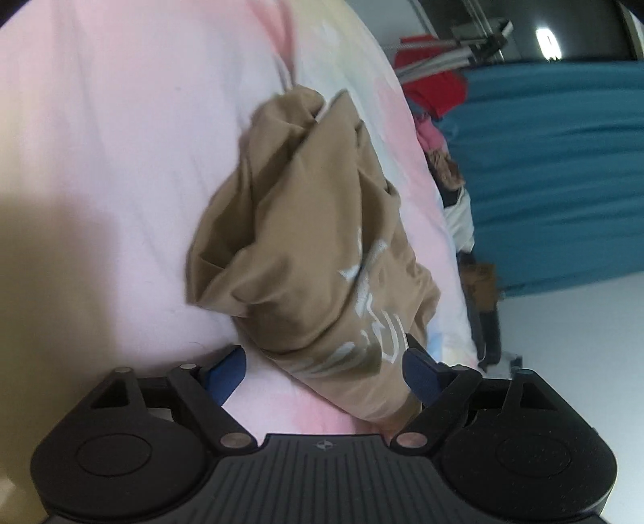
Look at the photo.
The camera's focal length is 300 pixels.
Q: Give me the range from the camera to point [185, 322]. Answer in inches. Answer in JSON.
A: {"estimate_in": 4.4}
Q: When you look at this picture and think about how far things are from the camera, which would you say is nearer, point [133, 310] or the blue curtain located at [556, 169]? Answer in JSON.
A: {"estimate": "point [133, 310]"}
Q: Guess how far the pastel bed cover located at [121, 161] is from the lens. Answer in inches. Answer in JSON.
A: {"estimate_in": 3.5}
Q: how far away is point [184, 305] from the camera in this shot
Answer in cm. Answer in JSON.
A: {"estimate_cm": 11.2}
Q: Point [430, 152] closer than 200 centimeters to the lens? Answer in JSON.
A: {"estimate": true}
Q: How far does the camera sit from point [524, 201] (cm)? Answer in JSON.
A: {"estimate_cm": 149.3}
